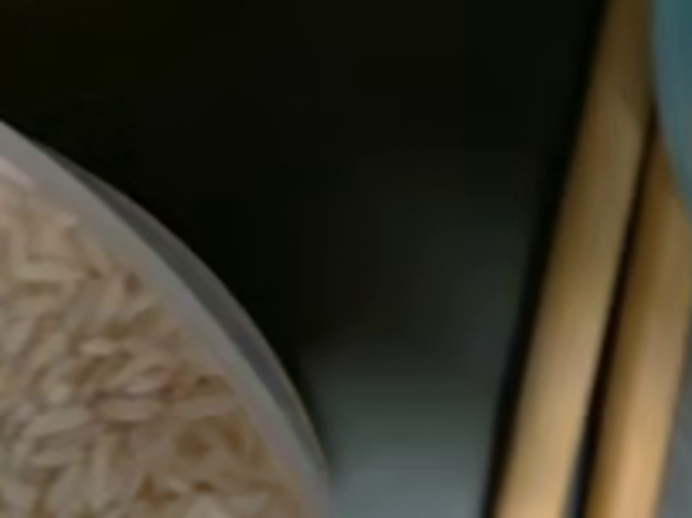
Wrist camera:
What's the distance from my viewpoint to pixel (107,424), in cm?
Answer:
Roughly 11.6 cm
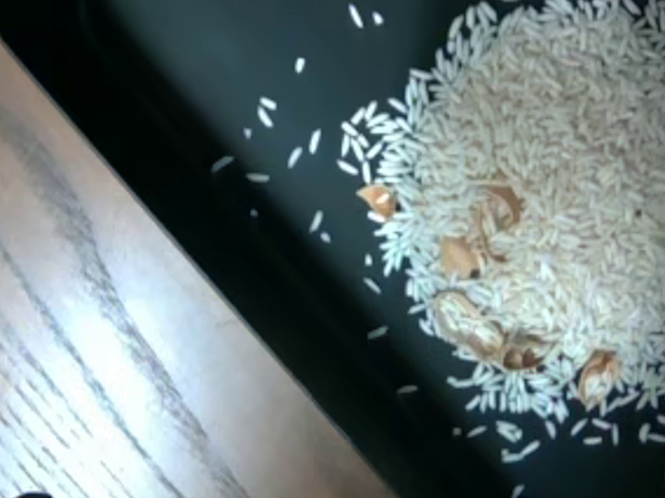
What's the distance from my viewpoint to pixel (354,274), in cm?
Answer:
Roughly 22.8 cm
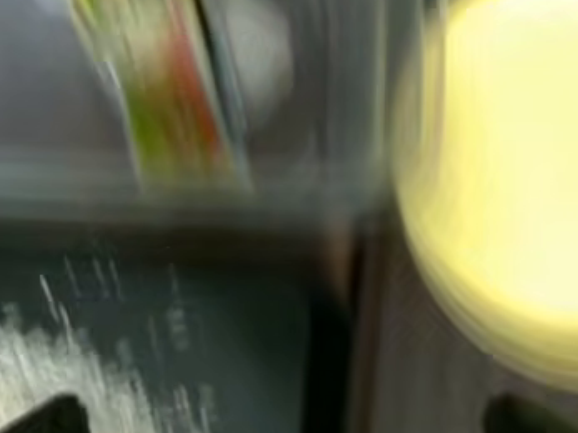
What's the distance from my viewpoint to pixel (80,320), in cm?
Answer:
Roughly 22.2 cm
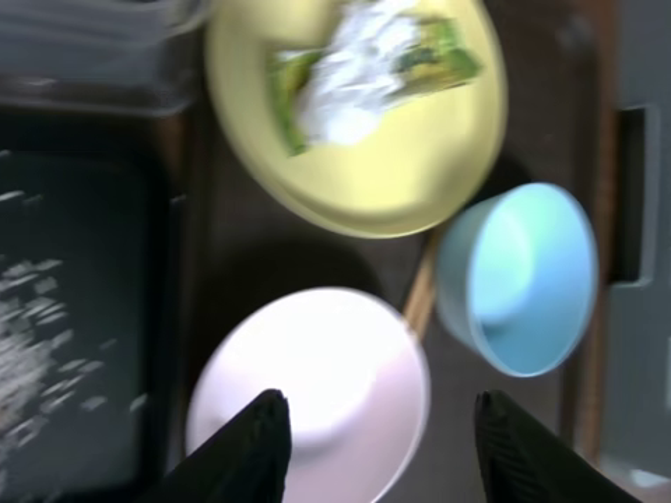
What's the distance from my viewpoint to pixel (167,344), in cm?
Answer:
Roughly 23.5 cm
